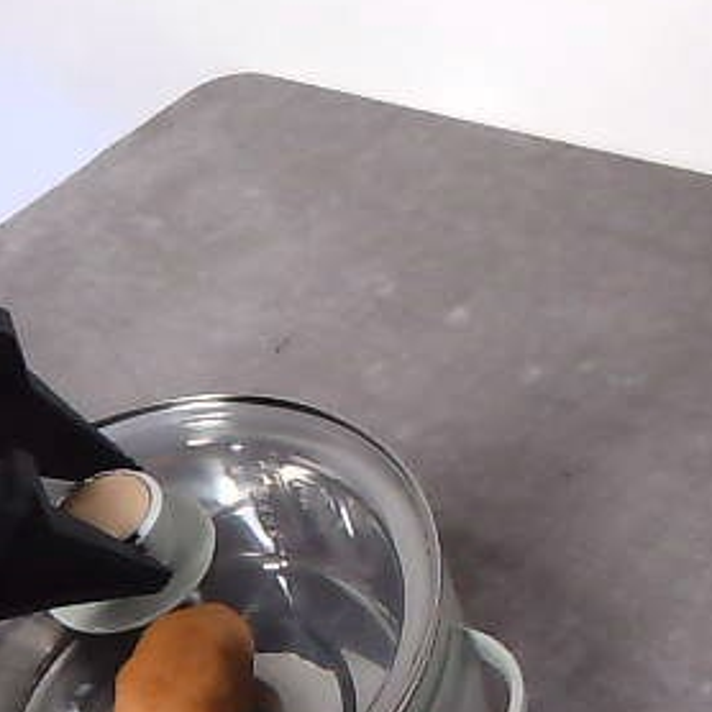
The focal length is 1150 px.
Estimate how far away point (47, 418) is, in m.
0.438
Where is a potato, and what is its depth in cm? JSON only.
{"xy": [185, 703], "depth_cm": 46.7}
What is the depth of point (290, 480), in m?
0.525
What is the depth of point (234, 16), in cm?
105.8
